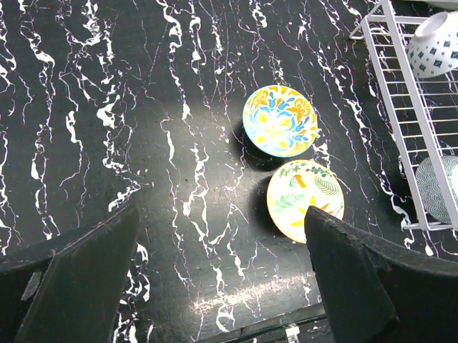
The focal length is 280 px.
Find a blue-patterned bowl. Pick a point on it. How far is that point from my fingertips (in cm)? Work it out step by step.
Where the fingertips would meet: at (220, 209), depth ≈ 14.9 cm
Blue-patterned bowl: at (431, 51), depth ≈ 44.2 cm
Ahead = object depth - fingertip depth = 44.2 - 14.9 = 29.3 cm
Right of the fingertips ≈ 33.4 cm
Down from the fingertips ≈ -21.3 cm
Straight-line distance = sqrt(ahead^2 + right^2 + down^2) = sqrt(29.3^2 + 33.4^2 + (-21.3)^2) = 49.3 cm
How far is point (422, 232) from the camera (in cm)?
49.3
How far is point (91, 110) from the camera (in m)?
0.44
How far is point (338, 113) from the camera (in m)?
0.52
